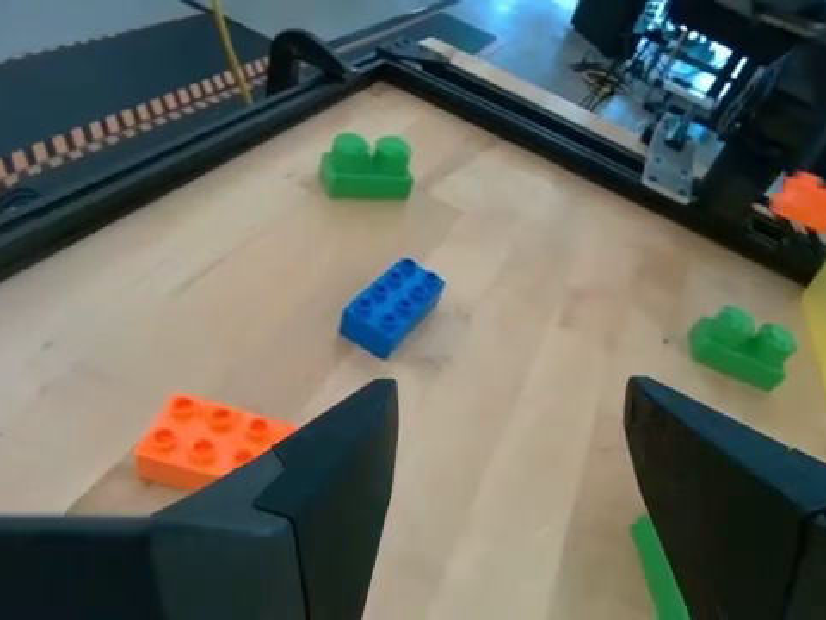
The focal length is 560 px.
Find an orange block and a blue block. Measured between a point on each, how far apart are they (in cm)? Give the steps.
Orange block: pixel (814, 204), depth ≈ 29.5 cm
Blue block: pixel (393, 303), depth ≈ 31.6 cm
Offset in the image plane ≈ 23.3 cm
Depth offset = 31.6 − 29.5 = 2.1 cm
Distance = √(offset in the image plane² + depth offset²) = √(23.3² + 2.1²) = 23.4 cm
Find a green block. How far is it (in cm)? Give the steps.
Position in the image: (362, 173)
Opposite edges: (320, 164), (408, 168)
Size in the image = √((408 − 320)² + (168 − 164)²) = 88 px
Physical size ≈ 6.2 cm
Distance from the camera = focal length × physical size ÷ size in the image = 560 × 6.2 ÷ 88 = 39.5 cm
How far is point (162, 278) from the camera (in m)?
0.30
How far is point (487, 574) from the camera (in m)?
0.24
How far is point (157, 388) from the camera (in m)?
0.25
